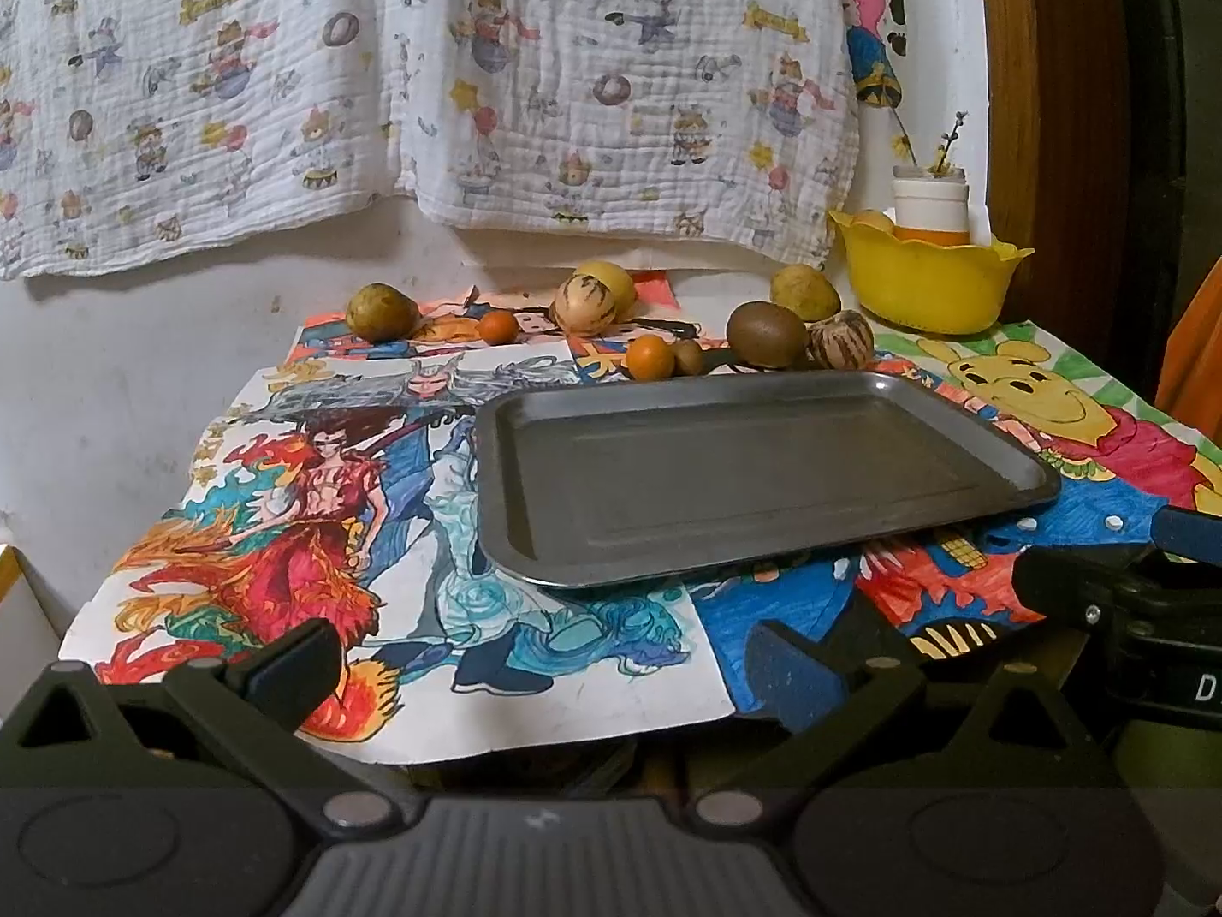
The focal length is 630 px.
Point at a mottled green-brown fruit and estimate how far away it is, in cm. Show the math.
Pixel: (377, 311)
Edges: (365, 340), (398, 290)
Apparent span = √((398 - 365)² + (340 - 290)²) = 60 px
Actual span ≈ 5.3 cm
Distance from the camera = focal length × actual span / apparent span = 630 × 5.3 / 60 = 55.6 cm
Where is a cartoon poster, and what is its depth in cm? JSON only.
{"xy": [330, 500], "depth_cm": 32.2}
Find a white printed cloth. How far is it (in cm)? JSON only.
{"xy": [221, 60], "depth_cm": 47.1}
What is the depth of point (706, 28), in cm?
49.8
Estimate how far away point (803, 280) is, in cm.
55.1
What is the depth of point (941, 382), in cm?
39.6
